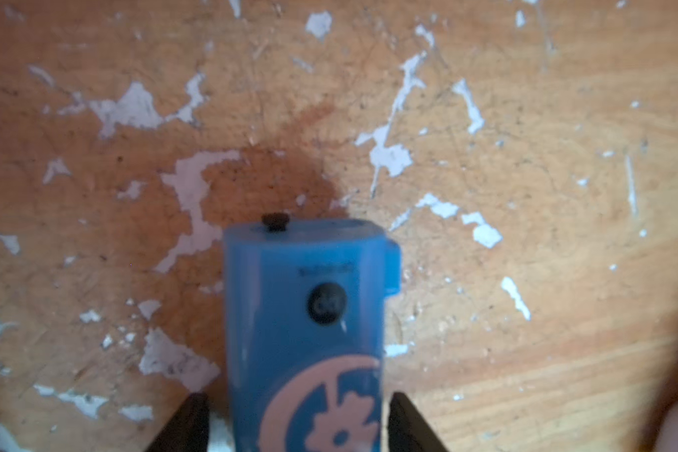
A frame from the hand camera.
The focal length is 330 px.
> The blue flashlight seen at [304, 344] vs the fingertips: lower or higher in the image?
Higher.
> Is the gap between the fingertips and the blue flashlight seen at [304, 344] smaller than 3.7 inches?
Yes.
